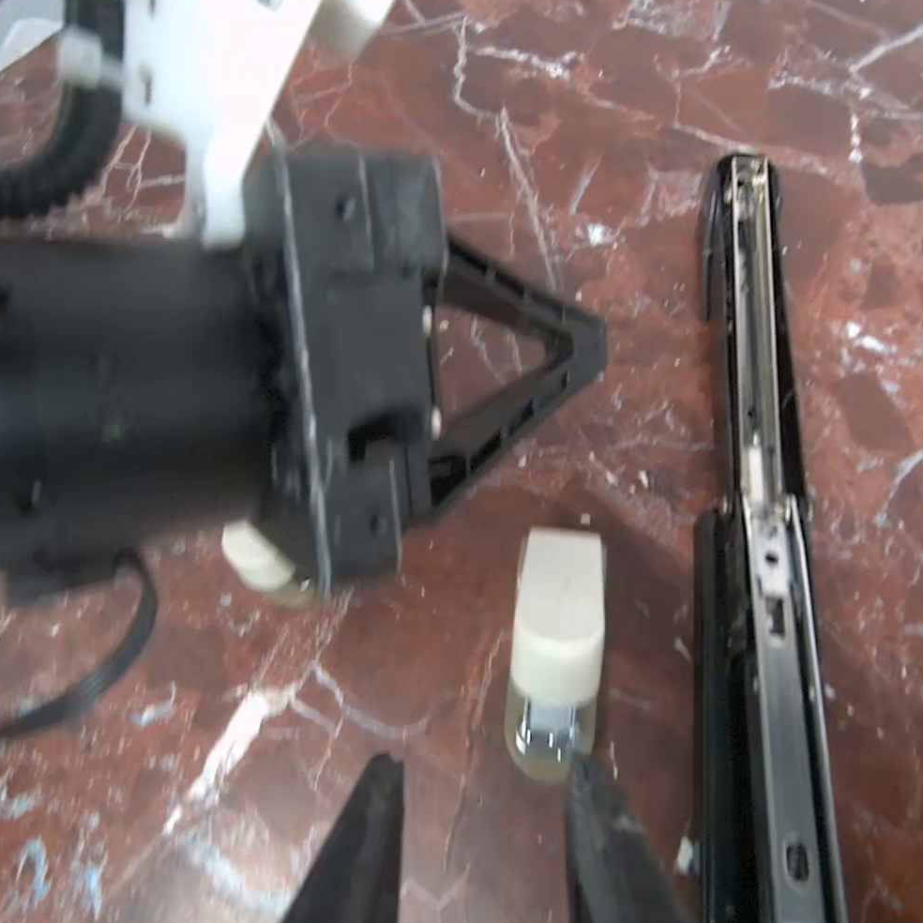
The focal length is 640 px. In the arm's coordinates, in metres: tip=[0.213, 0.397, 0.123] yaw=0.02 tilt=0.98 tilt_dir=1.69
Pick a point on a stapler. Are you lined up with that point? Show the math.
Stapler: pixel (759, 362)
Where the gripper would land if lowered straight down: (522, 791)
Error right in the image ≈ 0.087 m
Error up in the image ≈ 0.118 m
Image right, in the arm's axes = (cos(yaw), sin(yaw)) = (cos(0.02), sin(0.02)) = (1.000, 0.020)
Image up, in the arm's axes = (-sin(yaw), cos(yaw)) = (-0.020, 1.000)
Move = error right × image right + error up × image up = 0.087 × (1.000, 0.020) + 0.118 × (-0.020, 1.000) = (0.085, 0.120) m
Target = tip + move = (0.213, 0.397) + (0.085, 0.120) = (0.298, 0.517) m
Length of the move = √(0.085² + 0.120²) = 0.147 m
Lined up (within 0.02 m)? 0.147 ≥ 0.02, so no
